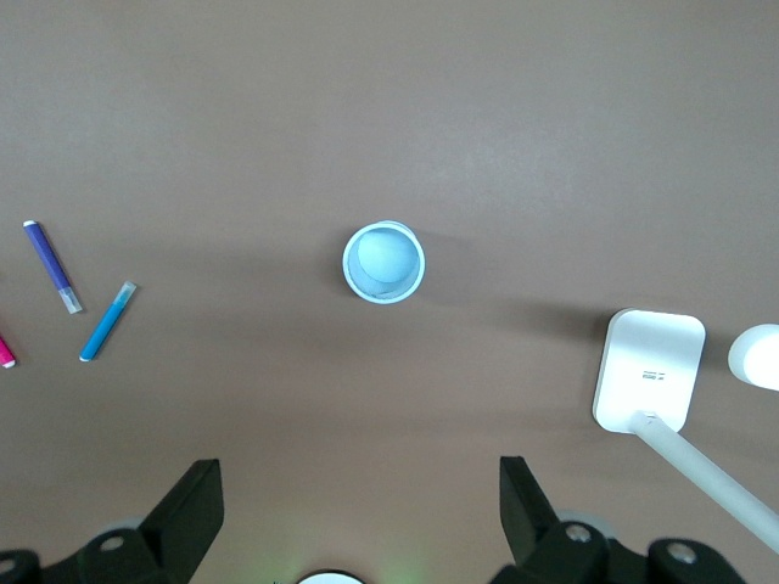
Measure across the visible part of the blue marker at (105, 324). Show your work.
Physical span ≈ 13.0 cm
Opposite edges: (83, 360), (132, 283)
Span in pixels = sqrt((132 - 83)^2 + (360 - 283)^2) = 91 px
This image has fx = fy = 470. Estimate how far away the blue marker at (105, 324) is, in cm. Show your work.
Depth = focal length * physical span / span in pixels = 470 * 13.0 / 91 = 67.1 cm
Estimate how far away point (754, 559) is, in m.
0.666
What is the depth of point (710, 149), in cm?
56.9
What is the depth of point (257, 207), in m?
0.609
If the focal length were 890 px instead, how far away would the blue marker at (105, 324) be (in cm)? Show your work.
Depth = focal length * physical span / span in pixels = 890 * 13.0 / 91 = 127.1 cm
